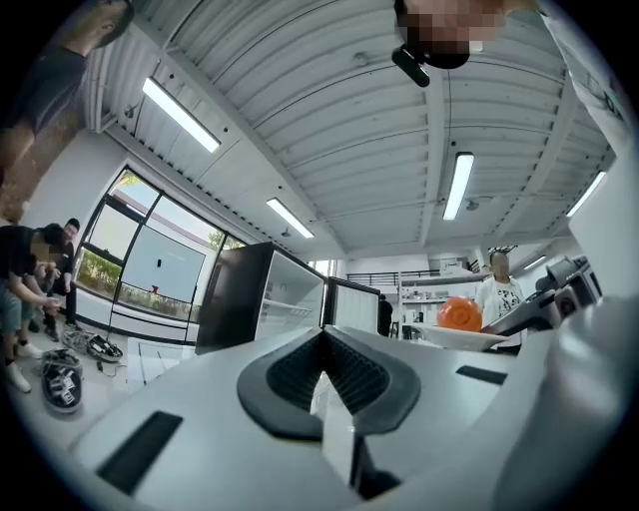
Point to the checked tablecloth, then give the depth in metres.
I can't see the checked tablecloth here.
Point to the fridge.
<262, 300>
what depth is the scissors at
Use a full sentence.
I don't see any scissors in this image.
